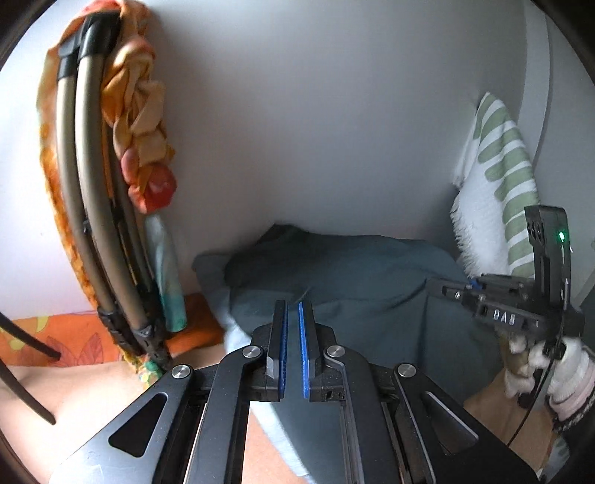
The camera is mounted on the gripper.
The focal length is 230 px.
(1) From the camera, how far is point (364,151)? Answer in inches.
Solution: 9.9 in
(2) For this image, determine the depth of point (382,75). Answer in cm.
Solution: 19.6 cm
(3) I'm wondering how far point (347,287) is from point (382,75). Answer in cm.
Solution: 25.0 cm
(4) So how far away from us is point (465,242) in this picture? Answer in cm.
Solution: 39.1 cm
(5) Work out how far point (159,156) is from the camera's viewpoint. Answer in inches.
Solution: 4.5 in
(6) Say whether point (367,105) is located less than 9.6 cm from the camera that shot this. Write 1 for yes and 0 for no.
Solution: 0
